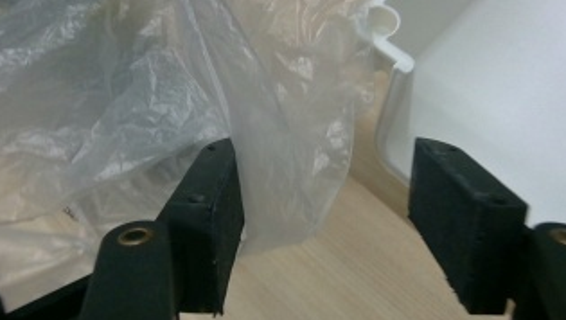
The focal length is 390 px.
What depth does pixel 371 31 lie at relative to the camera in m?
0.16

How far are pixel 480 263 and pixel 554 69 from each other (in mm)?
209

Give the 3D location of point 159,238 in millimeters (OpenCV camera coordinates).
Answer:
(-21, 13, 68)

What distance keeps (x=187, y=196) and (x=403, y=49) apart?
0.18m

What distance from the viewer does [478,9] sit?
0.806 feet

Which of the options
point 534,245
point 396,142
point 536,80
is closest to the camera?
point 534,245

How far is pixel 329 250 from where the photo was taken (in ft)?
0.69

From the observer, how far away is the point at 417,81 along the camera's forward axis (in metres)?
0.24

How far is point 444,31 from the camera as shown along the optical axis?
242mm

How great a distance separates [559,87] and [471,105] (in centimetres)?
5.2

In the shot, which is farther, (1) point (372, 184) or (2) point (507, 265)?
(1) point (372, 184)

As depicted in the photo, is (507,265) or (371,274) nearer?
(507,265)

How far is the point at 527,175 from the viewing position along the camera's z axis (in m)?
0.21

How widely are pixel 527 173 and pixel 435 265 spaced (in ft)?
0.24

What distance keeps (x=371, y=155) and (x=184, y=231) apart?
168 millimetres

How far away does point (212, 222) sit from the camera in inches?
2.85

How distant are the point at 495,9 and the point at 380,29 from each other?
0.437ft

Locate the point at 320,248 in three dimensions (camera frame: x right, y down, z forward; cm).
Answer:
(2.0, 4.8, 21.2)

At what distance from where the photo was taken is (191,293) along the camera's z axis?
0.08 meters

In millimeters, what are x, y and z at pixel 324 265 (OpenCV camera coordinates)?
(22, 55, 209)

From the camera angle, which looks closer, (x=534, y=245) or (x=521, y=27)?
(x=534, y=245)

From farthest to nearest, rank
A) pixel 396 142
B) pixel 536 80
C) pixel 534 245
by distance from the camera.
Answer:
pixel 536 80
pixel 396 142
pixel 534 245

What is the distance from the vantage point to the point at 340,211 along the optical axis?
0.711ft
